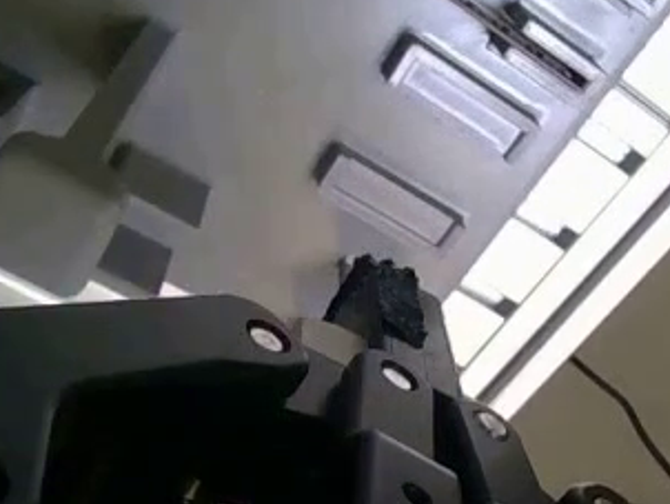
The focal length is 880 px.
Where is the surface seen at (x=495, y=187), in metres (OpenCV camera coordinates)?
(0.062, -0.024, 0.341)

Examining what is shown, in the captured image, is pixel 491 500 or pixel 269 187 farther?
pixel 269 187

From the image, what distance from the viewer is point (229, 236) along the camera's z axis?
350 mm

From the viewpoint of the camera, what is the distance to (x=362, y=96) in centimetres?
32.4

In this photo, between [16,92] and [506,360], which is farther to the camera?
[506,360]

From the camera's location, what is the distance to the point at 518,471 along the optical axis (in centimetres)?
11.3

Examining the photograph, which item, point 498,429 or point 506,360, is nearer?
point 498,429

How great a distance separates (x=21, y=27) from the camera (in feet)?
1.03

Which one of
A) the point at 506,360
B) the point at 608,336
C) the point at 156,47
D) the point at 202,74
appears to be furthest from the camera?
the point at 608,336

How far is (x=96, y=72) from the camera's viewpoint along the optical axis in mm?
321

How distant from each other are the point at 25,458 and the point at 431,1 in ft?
0.87

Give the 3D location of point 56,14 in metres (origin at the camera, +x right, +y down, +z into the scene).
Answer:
(-0.095, -0.080, 0.313)

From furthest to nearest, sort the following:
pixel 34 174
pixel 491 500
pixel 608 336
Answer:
pixel 608 336
pixel 34 174
pixel 491 500

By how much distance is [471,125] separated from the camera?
0.32 meters

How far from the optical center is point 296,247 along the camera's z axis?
0.35m

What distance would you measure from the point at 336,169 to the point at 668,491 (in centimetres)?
134.0

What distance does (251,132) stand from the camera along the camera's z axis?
330mm

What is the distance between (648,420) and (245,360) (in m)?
1.40

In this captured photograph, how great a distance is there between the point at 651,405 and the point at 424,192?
114.9 cm

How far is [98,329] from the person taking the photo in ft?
0.31

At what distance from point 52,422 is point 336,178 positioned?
25.2cm

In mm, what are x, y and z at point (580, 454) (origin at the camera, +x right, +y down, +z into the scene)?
(402, 331, 1399)

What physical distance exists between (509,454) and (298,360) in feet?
0.11
